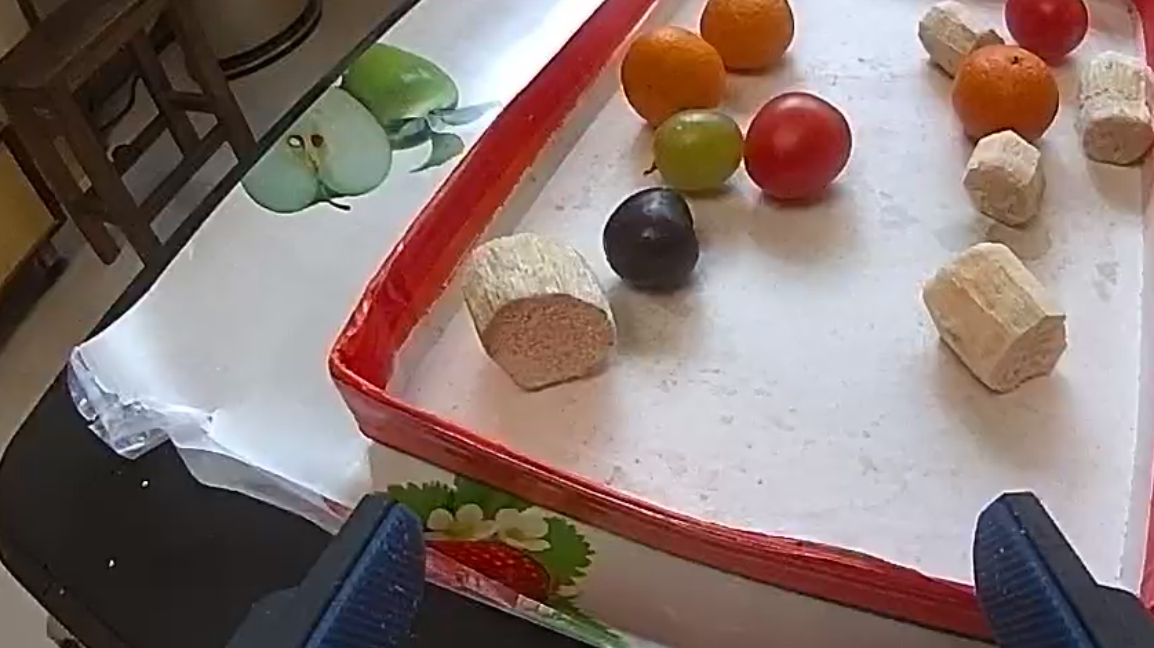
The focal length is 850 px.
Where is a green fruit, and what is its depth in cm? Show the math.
Location: (696, 146)
Edge pixels: (654, 150), (742, 150)
Span in pixels = 742 - 654 = 88 px
Actual span: about 2.7 cm
Depth = focal length * actual span / span in pixels = 850 * 2.7 / 88 = 26.1 cm
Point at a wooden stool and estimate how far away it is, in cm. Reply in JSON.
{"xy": [115, 10], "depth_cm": 117.3}
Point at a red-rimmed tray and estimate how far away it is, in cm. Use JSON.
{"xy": [535, 153], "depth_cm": 27.5}
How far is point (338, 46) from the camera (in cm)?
185.9
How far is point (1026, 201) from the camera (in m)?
0.240
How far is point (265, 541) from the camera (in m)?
0.193
